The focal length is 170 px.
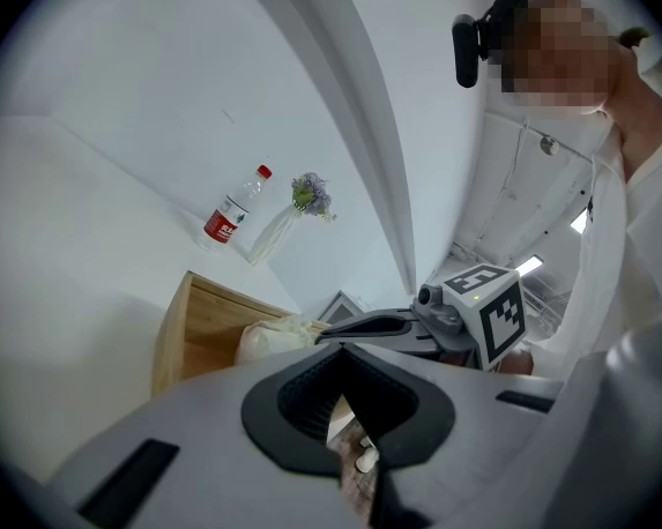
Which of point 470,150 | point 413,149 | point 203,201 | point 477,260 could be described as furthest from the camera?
point 477,260

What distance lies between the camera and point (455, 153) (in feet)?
3.489

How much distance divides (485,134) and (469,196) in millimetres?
1189

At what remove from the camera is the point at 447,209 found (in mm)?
1716

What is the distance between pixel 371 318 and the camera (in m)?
0.180

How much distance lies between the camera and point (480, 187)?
78.65 inches

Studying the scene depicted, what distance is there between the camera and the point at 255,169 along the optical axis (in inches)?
19.79

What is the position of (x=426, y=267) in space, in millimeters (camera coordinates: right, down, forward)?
(1614, 54, 2702)

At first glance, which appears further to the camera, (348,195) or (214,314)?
(348,195)

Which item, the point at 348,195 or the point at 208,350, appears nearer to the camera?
the point at 208,350

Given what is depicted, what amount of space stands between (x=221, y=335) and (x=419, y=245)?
71.56 inches

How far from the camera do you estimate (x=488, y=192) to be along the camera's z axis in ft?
6.366

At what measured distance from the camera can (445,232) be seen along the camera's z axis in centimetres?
231.2

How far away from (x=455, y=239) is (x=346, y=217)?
3903mm

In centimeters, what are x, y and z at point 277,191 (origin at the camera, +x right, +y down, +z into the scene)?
(-19.6, -26.7, 59.9)

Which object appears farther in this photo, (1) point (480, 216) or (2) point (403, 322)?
(1) point (480, 216)

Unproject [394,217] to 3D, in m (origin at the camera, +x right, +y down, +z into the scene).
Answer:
(0.509, -0.378, 1.323)

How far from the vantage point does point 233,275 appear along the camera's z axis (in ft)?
1.205

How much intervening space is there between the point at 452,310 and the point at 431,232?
1893 millimetres

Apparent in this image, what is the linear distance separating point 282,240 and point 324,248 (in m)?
0.488

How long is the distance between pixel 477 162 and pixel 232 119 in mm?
2775

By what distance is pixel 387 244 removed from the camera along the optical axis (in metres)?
1.518

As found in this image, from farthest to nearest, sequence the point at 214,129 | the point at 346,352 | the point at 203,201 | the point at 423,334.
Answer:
the point at 203,201
the point at 214,129
the point at 423,334
the point at 346,352
